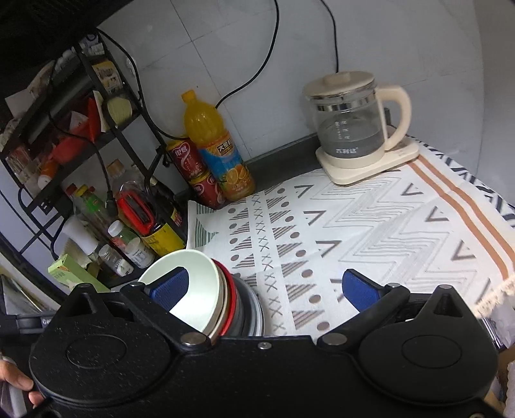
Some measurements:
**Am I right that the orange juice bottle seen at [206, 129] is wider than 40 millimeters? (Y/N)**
Y

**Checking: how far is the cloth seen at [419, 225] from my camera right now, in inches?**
about 13.2 inches

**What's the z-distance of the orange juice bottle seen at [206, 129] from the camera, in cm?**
about 46.1 centimeters

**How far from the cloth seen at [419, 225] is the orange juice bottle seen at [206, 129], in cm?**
about 43.8 centimeters

